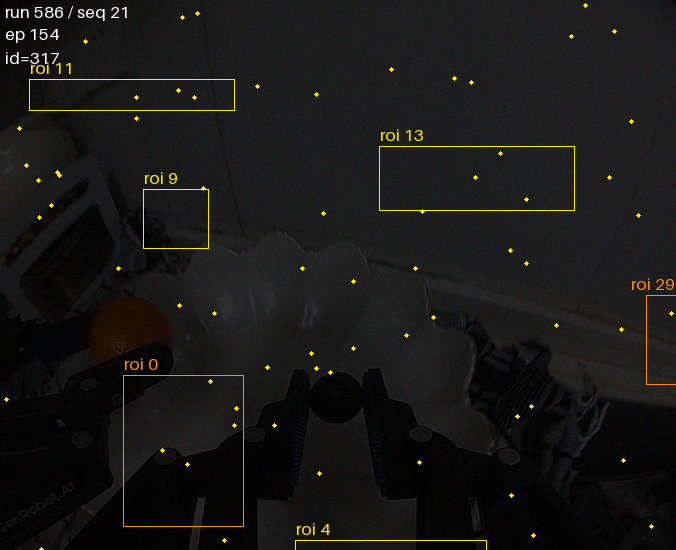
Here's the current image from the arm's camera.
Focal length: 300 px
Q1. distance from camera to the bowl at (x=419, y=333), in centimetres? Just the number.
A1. 20.3

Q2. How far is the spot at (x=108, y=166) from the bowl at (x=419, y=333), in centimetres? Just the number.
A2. 41.4

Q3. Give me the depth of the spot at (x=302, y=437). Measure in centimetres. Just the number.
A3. 8.7

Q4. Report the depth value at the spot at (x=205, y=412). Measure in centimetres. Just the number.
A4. 19.7

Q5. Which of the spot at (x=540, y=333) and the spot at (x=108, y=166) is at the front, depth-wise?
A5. spot at (x=540, y=333)

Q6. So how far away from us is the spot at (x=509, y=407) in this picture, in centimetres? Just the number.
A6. 17.5

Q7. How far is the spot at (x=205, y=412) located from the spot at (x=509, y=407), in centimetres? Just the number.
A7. 23.1

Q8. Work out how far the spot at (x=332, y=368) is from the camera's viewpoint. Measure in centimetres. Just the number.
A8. 22.7

